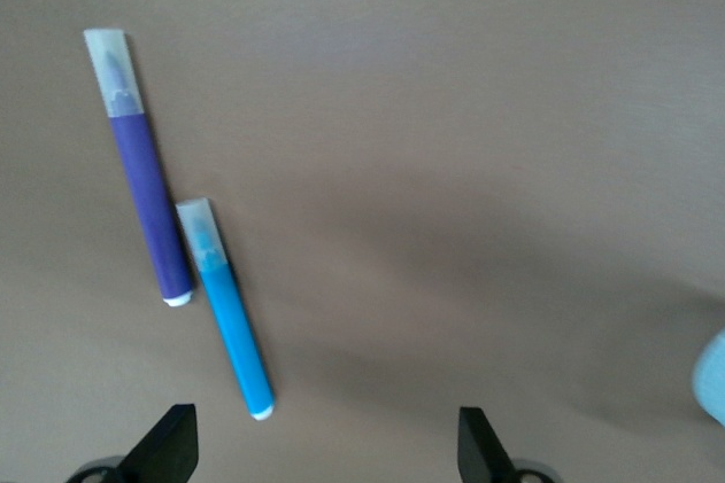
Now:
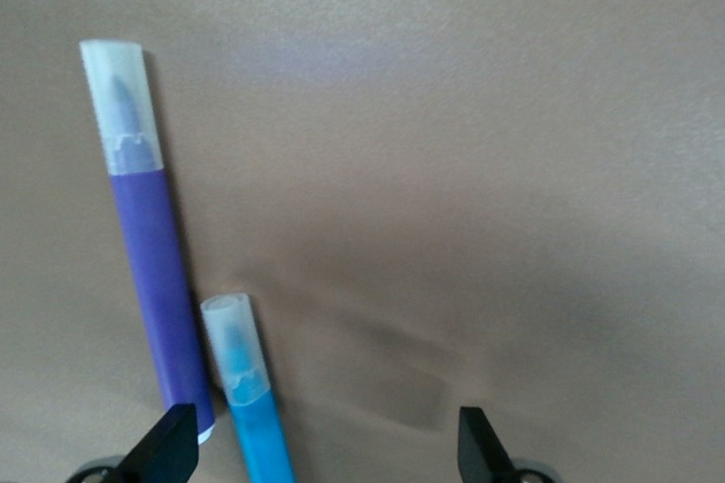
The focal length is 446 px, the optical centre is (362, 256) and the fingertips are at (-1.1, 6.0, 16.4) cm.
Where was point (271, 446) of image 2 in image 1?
[232, 306]
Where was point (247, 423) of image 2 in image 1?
[212, 285]
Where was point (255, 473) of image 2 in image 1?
[222, 325]
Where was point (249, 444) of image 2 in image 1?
[215, 301]
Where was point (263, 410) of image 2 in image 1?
[224, 277]
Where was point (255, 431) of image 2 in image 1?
[218, 292]
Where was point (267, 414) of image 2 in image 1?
[227, 281]
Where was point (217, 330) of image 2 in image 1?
[187, 220]
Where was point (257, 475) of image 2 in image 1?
[224, 327]
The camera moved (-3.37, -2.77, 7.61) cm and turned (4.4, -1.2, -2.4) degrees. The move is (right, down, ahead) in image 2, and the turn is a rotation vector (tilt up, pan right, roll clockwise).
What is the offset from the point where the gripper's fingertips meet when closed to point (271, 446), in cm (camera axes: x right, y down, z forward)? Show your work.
Same point in image 1: (232, 306)
Lens distortion: small
Corrected for the turn = (232, 306) rotated by (-4.4, 1.2, 2.4) degrees = (238, 335)
Shift in y = 335 - 446 = -111 px
Pixels from centre = 335 - 256 = 79 px
Depth = (focal length · move down - pixels from centre · move ahead) / shift = (446 · (-2.77) - 79 · 7.61) / (-111) = (-1235.42 - 601.19) / (-111) = -1836.61 / (-111) = 16.5 cm
Right of the camera = (x - centre x) · depth / focal length = (271 - 362) · 16.5 / 446 = -3.4 cm
Down from the camera = (y - centre y) · depth / focal length = (446 - 256) · 16.5 / 446 = 7.0 cm
Offset = (right, down, depth) - fingertips = (-3.4, 7.0, 16.5) - (-1.1, 6.0, 16.4) = (-2.3, 1.0, 0.1) cm
Between the fingers? maybe
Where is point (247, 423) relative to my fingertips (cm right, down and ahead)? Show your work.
Same point in image 1: (212, 285)
Lens distortion: small
Corrected for the turn = (212, 285) rotated by (-4.4, 1.2, 2.4) degrees = (219, 313)
Shift in y = 313 - 423 = -110 px
Pixels from centre = 313 - 256 = 57 px
Depth = (focal length · move down - pixels from centre · move ahead) / shift = (446 · (-2.77) - 57 · 7.61) / (-110) = (-1235.42 - 433.77) / (-110) = -1669.19 / (-110) = 15.2 cm
Right of the camera = (x - centre x) · depth / focal length = (247 - 362) · 15.2 / 446 = -3.9 cm
Down from the camera = (y - centre y) · depth / focal length = (423 - 256) · 15.2 / 446 = 5.7 cm
Offset = (right, down, depth) - fingertips = (-3.9, 5.7, 15.2) - (-1.1, 6.0, 16.4) = (-2.8, -0.3, -1.2) cm
Between the fingers? maybe
